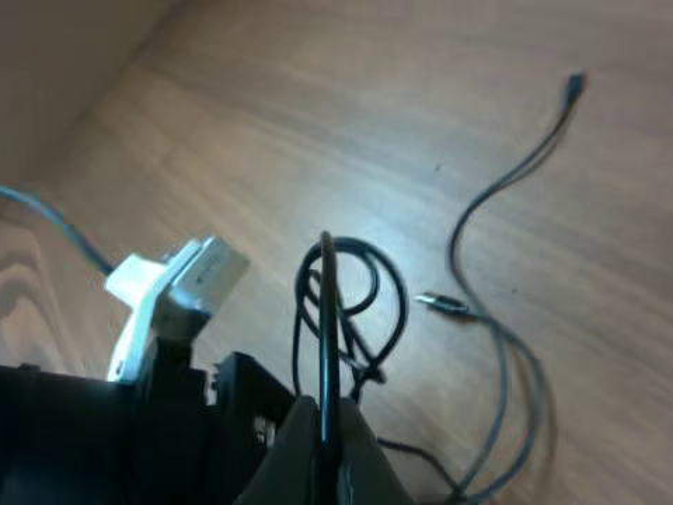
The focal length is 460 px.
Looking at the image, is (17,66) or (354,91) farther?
(17,66)

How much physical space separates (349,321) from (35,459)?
0.230 meters

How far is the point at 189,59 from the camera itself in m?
0.604

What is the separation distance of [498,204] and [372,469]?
0.976 feet

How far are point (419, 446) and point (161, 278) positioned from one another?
0.193 metres

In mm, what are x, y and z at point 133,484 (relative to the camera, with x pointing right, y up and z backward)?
(-60, -69, -133)

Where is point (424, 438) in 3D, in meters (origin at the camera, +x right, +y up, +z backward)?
(0.055, -0.117, -0.288)

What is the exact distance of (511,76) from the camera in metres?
0.371

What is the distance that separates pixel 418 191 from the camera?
1.196 feet

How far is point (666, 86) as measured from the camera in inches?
12.33

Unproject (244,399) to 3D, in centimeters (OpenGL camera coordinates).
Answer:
(-3.3, -5.3, -16.4)

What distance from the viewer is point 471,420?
0.921 feet

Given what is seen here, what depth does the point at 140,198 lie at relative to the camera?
52.3cm

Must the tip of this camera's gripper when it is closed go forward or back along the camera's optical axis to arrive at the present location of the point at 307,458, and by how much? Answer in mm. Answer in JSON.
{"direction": "back", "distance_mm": 28}

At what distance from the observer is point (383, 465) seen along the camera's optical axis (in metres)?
0.065

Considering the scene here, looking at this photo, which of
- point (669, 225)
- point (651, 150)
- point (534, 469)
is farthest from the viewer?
point (651, 150)

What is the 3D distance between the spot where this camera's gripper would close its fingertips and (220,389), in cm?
8.1

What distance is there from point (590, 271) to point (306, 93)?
0.320 metres

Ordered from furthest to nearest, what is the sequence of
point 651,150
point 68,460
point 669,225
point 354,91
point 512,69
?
point 354,91
point 512,69
point 651,150
point 669,225
point 68,460

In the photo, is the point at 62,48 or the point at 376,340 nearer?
the point at 376,340

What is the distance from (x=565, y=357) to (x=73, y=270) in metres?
0.513

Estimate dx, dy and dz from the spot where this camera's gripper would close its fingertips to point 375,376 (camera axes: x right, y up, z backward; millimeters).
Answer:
(29, -52, -223)

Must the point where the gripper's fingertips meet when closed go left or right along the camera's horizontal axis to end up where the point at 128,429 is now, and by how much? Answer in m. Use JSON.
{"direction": "left", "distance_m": 0.068}

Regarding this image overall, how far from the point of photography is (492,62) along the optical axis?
1.264ft

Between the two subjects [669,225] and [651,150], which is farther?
[651,150]

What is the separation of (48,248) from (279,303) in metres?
0.372

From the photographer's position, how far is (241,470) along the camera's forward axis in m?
0.152
